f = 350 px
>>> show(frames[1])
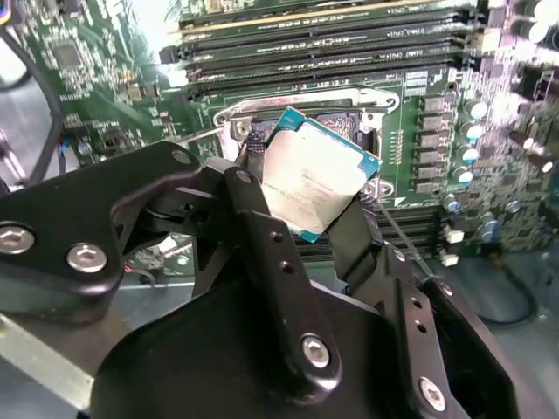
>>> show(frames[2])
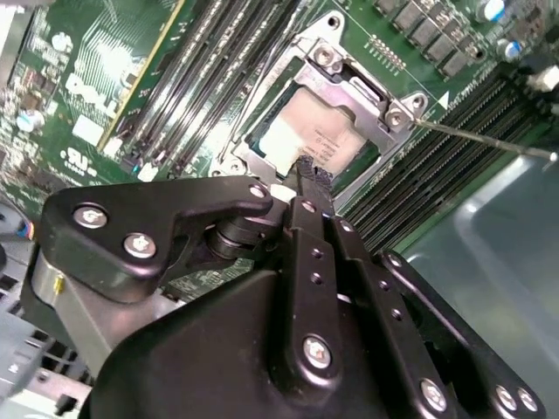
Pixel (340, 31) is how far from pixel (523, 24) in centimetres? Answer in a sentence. A straight line from pixel (523, 24) to pixel (340, 31) would be 8.0 centimeters long.
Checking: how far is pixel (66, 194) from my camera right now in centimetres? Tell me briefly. Pixel (66, 194) has a depth from the camera of 7.2 centimeters.
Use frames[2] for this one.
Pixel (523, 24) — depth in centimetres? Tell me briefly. The z-distance from the camera to pixel (523, 24) is 15.1 centimeters.
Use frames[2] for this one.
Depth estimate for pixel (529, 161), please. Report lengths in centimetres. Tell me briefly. Pixel (529, 161) appears at a camera distance of 17.9 centimeters.
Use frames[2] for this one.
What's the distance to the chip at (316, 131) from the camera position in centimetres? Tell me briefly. The chip at (316, 131) is at a depth of 16.9 centimeters.
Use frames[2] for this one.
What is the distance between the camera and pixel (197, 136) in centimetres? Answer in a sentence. Relative to the camera, pixel (197, 136) sits at a depth of 17.7 centimeters.
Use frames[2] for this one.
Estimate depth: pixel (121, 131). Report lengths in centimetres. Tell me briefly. Measured from the camera, pixel (121, 131) is 16.0 centimeters away.
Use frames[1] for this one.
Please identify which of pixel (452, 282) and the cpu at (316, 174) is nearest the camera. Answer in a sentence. Comparing pixel (452, 282) with the cpu at (316, 174), the nearer to the camera is the cpu at (316, 174).
